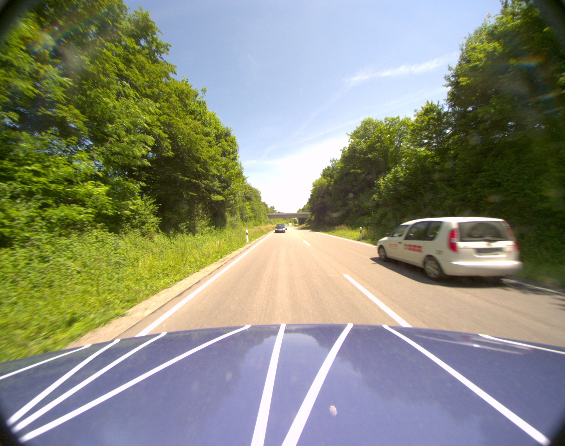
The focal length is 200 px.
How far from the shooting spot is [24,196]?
6.07 meters

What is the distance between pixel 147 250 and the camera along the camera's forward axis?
878cm

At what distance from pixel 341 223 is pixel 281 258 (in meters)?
29.8

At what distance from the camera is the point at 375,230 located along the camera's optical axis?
21.1 m

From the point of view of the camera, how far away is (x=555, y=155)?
26.6ft

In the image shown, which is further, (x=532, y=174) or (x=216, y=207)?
(x=216, y=207)

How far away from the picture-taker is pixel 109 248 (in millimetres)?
7465

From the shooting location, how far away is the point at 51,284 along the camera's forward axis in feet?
14.9

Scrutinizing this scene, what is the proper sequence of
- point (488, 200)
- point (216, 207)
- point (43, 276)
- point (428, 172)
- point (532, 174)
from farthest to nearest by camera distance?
1. point (216, 207)
2. point (428, 172)
3. point (488, 200)
4. point (532, 174)
5. point (43, 276)

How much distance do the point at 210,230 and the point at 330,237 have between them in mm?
12021

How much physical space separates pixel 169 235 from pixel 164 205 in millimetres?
1948

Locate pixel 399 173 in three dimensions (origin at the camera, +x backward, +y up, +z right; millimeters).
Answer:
(-18152, 4738, 10638)

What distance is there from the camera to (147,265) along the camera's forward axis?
282 inches

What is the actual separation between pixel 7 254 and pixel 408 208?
2082 cm

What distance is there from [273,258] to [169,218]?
281 inches

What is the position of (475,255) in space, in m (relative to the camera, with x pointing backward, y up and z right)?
(-3.87, -0.59, 3.74)

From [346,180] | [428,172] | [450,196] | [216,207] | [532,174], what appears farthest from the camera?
[346,180]

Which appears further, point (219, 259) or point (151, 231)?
point (151, 231)

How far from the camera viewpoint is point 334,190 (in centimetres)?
3937

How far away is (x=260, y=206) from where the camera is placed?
62073 millimetres

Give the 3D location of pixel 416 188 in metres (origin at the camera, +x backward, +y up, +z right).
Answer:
(-16.31, 3.05, 10.90)

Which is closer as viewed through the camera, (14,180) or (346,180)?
(14,180)

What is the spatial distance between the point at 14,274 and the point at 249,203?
1457 inches
